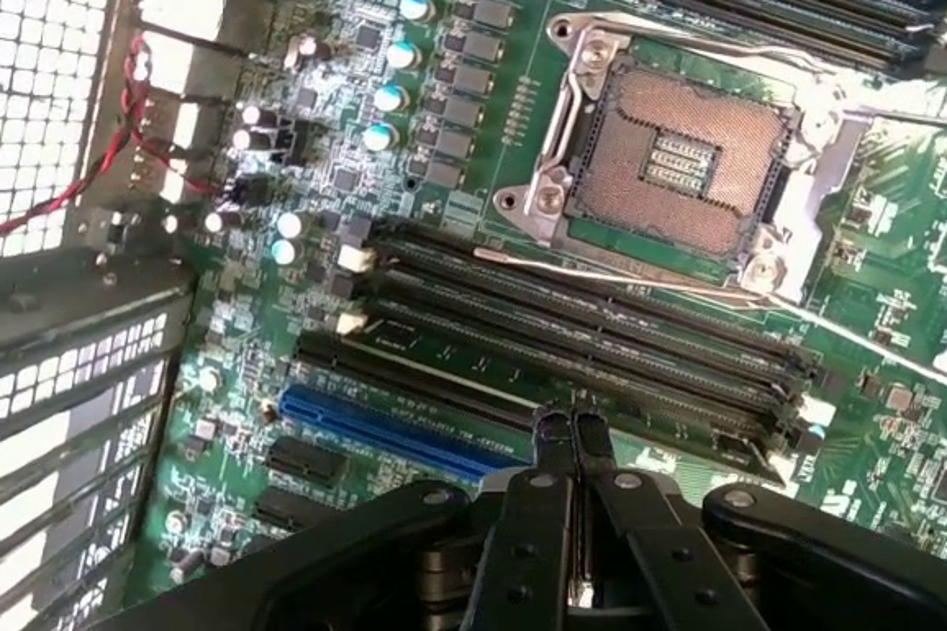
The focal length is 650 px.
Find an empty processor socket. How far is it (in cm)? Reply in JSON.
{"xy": [682, 148], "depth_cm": 19.9}
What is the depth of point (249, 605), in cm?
7.3
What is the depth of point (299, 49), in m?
0.20
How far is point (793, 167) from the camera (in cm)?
19.5
